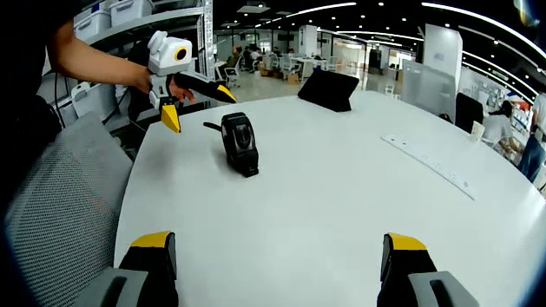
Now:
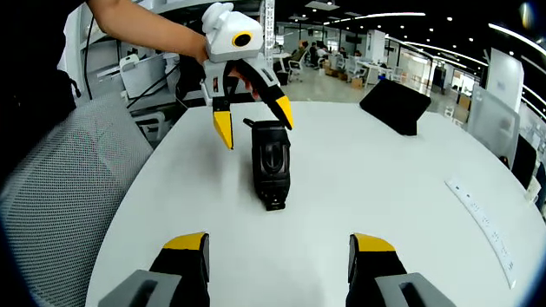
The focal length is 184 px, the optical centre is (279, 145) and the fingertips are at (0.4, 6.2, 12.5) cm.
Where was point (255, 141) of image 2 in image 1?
[227, 128]
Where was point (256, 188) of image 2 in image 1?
[233, 165]
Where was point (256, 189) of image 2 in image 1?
[233, 166]
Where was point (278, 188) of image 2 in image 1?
[250, 158]
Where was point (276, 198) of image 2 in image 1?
[250, 166]
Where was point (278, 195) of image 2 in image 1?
[251, 164]
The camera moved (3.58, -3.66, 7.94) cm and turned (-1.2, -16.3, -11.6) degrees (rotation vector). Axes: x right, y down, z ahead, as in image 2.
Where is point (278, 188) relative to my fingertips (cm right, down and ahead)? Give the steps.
Match in image 1: (250, 158)
Lens distortion: small
Corrected for the turn = (250, 158) rotated by (1.2, 16.3, 11.6) degrees = (301, 153)
Parallax in y = 153 - 188 = -35 px
Pixels from centre = 153 - 145 = 8 px
Depth = (focal length × move down - pixels from centre × move ahead) / parallax = (184 × (-3.66) - 8 × 7.94) / (-35) = (-673.44 - 63.52) / (-35) = -736.96 / (-35) = 21.1 cm
Right of the camera ≈ -0.1 cm
Down from the camera ≈ 5.1 cm
From the fingertips = (right, down, depth) - fingertips = (-0.1, 5.1, 21.1) - (0.4, 6.2, 12.5) = (-0.5, -1.1, 8.6) cm
Between the fingers? no
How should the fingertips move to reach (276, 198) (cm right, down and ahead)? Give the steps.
Match in image 1: (250, 166)
Lens distortion: small
Corrected for the turn = (250, 166) rotated by (1.2, 16.3, 11.6) degrees = (299, 161)
Parallax in y = 161 - 198 = -37 px
Pixels from centre = 161 - 145 = 16 px
Depth = (focal length × move down - pixels from centre × move ahead) / parallax = (184 × (-3.66) - 16 × 7.94) / (-37) = (-673.44 - 127.04) / (-37) = -800.48 / (-37) = 21.6 cm
Right of the camera ≈ -0.3 cm
Down from the camera ≈ 6.4 cm
From the fingertips = (right, down, depth) - fingertips = (-0.3, 6.4, 21.6) - (0.4, 6.2, 12.5) = (-0.7, 0.2, 9.1) cm
Between the fingers? no
